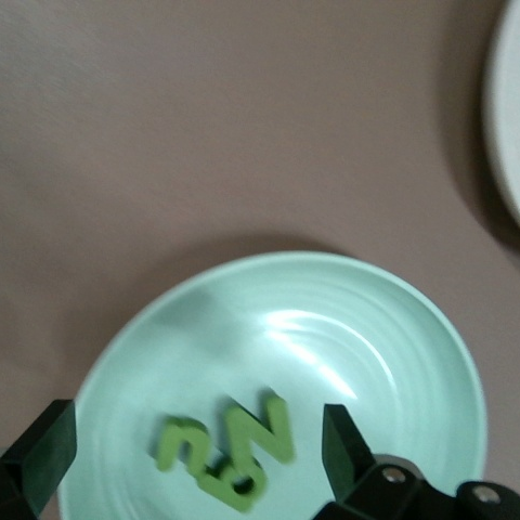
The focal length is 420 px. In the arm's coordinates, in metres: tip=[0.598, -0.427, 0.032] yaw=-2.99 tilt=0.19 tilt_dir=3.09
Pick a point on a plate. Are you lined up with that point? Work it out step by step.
Plate: pixel (315, 329)
Where the gripper would land: (190, 386)
Gap right in the picture ≈ 0.062 m
Gap up in the picture ≈ 0.023 m
Picture right, in the arm's axes = (cos(yaw), sin(yaw)) = (cos(-2.99), sin(-2.99)) = (-0.989, -0.151)
Picture up, in the arm's axes = (-sin(yaw), cos(yaw)) = (0.151, -0.989)
Move = gap right × picture right + gap up × picture up = 0.062 × (-0.989, -0.151) + 0.023 × (0.151, -0.989) = (-0.058, -0.032) m
Goal = tip + move = (0.598, -0.427) + (-0.058, -0.032) = (0.540, -0.459) m
Distance to move = √((-0.058)² + (-0.032)²) = 0.066 m
Lined up (within 0.02 m)? 0.066 ≥ 0.02, so no
